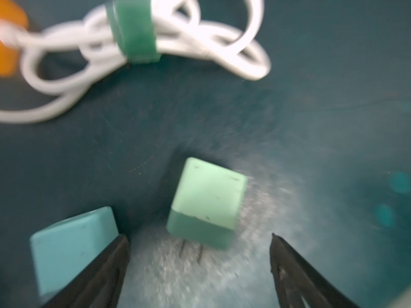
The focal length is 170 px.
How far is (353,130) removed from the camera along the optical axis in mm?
142

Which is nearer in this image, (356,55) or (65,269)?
(65,269)

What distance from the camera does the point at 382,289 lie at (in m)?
0.14

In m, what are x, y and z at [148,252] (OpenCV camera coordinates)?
(-0.042, 0.067, 0.126)

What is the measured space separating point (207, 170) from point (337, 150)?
4.34 inches

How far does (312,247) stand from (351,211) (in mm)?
42

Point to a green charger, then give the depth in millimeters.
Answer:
[208,202], 100 millimeters

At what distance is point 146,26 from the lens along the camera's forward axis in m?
0.10

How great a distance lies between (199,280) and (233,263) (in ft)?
0.09

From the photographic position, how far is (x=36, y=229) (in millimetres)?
118

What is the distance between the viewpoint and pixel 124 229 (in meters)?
0.12

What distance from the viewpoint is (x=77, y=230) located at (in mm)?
98

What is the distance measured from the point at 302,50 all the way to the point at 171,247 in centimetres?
17.5

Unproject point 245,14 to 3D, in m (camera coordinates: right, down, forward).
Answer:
(0.031, -0.102, 0.133)

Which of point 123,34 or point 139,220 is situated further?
point 139,220

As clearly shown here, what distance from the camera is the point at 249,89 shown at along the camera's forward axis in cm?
13.3

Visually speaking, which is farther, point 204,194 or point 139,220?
point 139,220

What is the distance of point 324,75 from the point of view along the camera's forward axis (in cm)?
14.0
